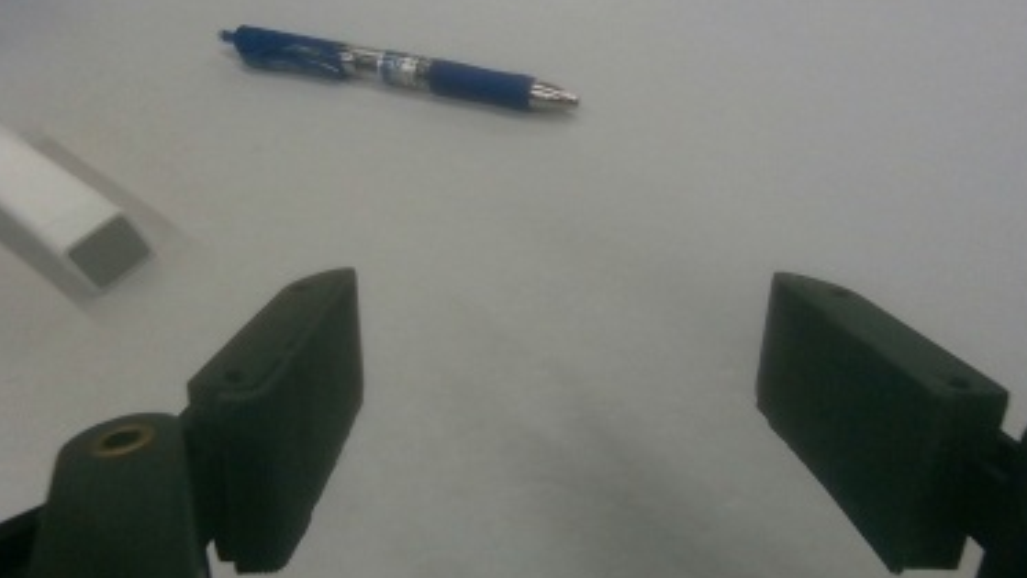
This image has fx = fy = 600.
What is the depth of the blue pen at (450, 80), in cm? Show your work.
Real size: about 13.8 cm
Edges: (230, 42), (578, 103)
Size in the image = sqrt((578 - 230)^2 + (103 - 42)^2) = 353 px
Depth = focal length * real size / size in the image = 600 * 13.8 / 353 = 23.5 cm
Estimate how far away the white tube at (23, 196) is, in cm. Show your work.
Real size: about 2.0 cm
Edges: (9, 216), (49, 160)
Size in the image = sqrt((49 - 9)^2 + (216 - 160)^2) = 69 px
Depth = focal length * real size / size in the image = 600 * 2.0 / 69 = 17.4 cm
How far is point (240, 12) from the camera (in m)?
0.259
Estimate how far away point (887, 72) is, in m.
0.216
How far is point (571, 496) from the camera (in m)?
0.135
